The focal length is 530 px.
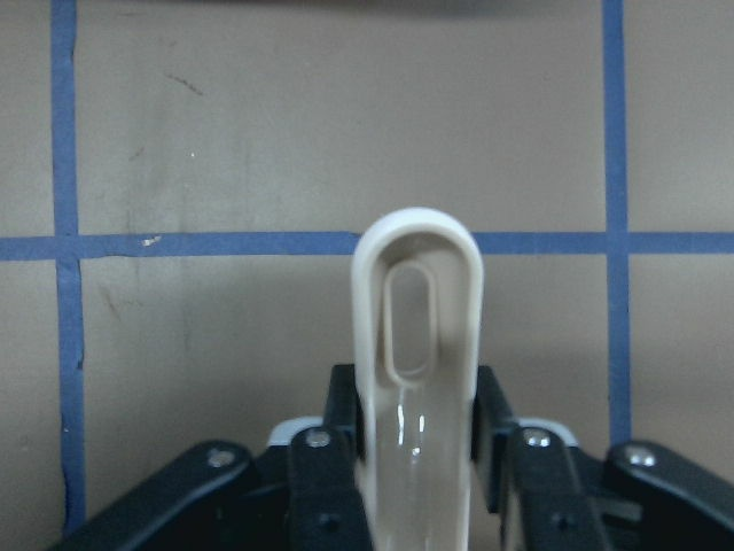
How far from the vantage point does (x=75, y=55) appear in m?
0.228

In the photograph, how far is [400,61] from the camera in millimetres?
232

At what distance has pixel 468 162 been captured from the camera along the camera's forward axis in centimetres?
22.9

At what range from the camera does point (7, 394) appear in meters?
0.220

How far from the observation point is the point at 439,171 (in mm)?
229

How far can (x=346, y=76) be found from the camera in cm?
23.1

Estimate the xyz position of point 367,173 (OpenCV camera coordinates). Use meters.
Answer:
(-0.002, -0.043, 0.228)

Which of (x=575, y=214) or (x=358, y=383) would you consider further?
(x=575, y=214)

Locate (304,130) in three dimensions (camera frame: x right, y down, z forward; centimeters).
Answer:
(-2.9, -6.2, 22.8)

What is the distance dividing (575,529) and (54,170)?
235 mm

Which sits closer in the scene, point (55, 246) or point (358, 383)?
point (358, 383)

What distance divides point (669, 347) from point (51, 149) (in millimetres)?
278

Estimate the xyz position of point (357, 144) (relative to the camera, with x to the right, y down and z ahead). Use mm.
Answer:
(-6, -56, 228)

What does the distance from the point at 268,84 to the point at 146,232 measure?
0.082 meters

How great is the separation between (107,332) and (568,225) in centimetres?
20.1

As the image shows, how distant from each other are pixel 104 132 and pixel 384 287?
0.159m

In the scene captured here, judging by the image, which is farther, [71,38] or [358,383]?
[71,38]

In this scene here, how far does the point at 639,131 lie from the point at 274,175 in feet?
0.528

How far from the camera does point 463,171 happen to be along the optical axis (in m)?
0.229

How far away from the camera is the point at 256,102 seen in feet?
0.750

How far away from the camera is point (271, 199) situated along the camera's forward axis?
22.6 cm
